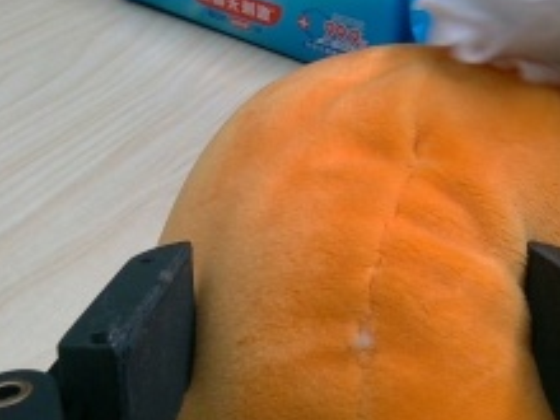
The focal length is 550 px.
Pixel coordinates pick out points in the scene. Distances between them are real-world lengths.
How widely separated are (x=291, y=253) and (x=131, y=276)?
0.02 m

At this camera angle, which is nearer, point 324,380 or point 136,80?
point 324,380

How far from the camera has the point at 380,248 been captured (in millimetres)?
84

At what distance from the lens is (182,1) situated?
0.34m

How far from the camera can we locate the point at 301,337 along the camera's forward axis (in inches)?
3.16

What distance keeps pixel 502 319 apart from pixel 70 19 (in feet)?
1.09

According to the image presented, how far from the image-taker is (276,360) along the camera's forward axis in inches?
3.14

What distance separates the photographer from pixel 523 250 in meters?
0.09

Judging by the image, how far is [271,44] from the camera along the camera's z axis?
0.33 metres

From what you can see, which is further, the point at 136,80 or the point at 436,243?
the point at 136,80

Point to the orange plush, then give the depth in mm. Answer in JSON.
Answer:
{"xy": [431, 322], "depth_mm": 80}

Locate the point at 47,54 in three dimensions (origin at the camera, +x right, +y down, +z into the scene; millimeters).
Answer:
(-124, -83, 308)

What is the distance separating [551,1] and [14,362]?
17.0 cm

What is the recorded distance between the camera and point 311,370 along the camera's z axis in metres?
0.08

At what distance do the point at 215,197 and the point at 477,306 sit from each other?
49 mm

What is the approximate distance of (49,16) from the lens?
1.123 ft

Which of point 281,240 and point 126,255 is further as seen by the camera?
point 126,255

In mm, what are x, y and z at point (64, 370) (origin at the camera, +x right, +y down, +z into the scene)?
(-26, 19, 67)
